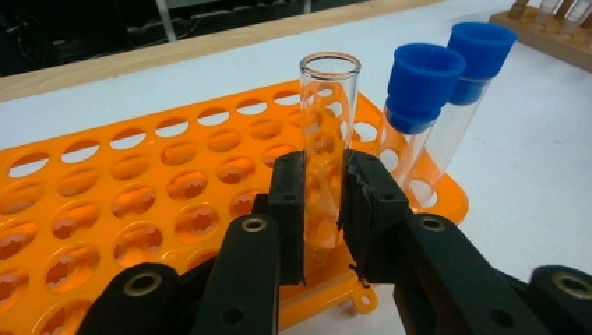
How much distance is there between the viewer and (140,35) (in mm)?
1757

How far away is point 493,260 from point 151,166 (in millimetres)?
182

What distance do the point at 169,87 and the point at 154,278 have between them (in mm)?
252

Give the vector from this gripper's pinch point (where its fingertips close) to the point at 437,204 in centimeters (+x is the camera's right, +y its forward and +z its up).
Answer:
(4.9, 1.2, -0.8)

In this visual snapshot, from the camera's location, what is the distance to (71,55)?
158.2 cm

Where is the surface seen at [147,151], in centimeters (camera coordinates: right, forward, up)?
(-7.4, 15.0, 0.8)

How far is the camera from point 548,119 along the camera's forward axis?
0.797 ft

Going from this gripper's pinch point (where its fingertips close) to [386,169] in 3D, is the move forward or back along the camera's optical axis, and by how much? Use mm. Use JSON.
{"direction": "back", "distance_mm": 29}

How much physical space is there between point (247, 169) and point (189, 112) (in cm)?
5.6

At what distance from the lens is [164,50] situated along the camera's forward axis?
368mm

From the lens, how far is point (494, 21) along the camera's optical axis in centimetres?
35.2

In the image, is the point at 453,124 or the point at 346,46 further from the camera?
the point at 346,46

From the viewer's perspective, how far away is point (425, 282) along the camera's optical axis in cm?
5.8

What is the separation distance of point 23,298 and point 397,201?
0.413 ft

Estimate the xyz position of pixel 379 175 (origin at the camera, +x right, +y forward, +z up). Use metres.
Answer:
(0.022, 0.082, -0.002)

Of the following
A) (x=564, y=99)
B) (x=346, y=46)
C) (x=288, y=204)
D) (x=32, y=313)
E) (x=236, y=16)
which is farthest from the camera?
(x=236, y=16)

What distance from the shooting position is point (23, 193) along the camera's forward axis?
13.4 centimetres

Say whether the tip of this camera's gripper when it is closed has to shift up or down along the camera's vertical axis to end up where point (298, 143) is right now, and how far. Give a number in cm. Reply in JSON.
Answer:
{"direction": "up", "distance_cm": 2.0}

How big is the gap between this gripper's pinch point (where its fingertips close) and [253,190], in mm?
35

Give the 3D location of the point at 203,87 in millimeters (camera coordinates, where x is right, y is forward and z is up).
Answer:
(-85, 277, 74)

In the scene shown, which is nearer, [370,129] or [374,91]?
[370,129]

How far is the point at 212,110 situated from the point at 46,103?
18.8cm

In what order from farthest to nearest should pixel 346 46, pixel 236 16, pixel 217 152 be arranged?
pixel 236 16 → pixel 346 46 → pixel 217 152

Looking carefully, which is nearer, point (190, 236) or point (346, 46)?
point (190, 236)

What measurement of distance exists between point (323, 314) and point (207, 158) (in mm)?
93

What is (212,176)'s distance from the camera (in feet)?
0.455

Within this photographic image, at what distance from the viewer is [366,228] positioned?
0.245 ft
